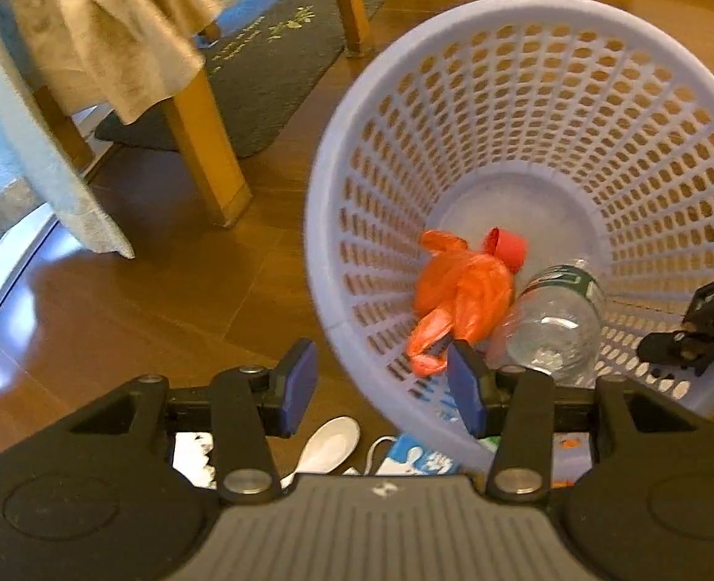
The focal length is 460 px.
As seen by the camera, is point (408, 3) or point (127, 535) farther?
point (408, 3)

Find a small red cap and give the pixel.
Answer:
[510,245]

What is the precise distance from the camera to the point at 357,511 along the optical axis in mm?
59

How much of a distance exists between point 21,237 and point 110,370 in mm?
337

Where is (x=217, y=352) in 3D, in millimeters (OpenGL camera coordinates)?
(-133, -61, -427)

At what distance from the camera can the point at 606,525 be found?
0.049 m

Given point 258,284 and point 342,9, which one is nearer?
point 258,284

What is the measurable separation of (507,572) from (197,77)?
43.8cm

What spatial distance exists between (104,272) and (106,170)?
0.219m

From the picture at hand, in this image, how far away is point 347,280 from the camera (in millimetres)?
219

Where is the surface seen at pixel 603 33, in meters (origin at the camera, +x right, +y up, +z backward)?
(0.126, 0.130, -0.185)

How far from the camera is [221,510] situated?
5.9 centimetres

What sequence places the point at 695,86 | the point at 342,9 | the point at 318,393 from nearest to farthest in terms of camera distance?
the point at 695,86 → the point at 318,393 → the point at 342,9

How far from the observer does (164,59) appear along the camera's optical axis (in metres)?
0.265

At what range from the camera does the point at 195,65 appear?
0.864ft

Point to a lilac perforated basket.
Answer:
(631, 104)

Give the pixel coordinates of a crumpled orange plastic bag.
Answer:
(464, 290)

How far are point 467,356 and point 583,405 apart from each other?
40mm

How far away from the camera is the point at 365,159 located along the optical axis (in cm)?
22.6

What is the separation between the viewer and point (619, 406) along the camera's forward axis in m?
0.079
